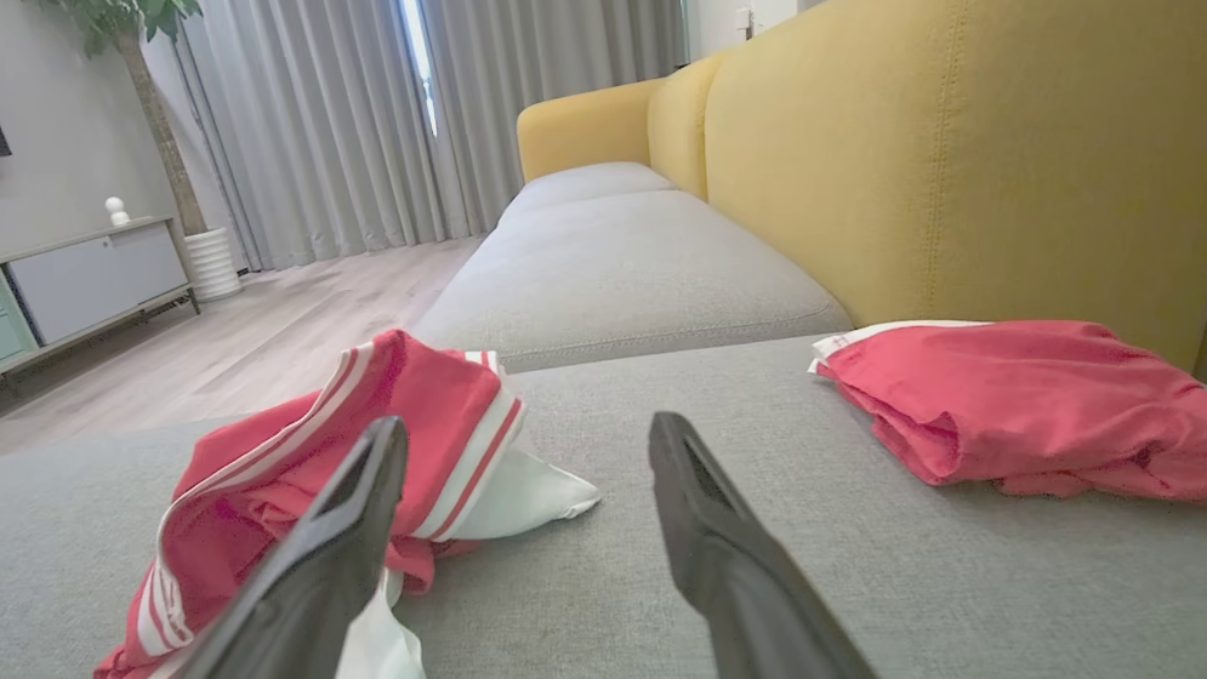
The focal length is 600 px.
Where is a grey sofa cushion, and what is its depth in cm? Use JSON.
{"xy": [619, 275], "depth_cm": 79.3}
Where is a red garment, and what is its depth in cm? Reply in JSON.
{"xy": [1029, 403], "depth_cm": 27.9}
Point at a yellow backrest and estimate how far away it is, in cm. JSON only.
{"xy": [980, 127], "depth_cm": 52.0}
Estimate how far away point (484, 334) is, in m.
0.729
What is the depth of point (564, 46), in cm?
338.4
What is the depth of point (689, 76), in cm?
170.0
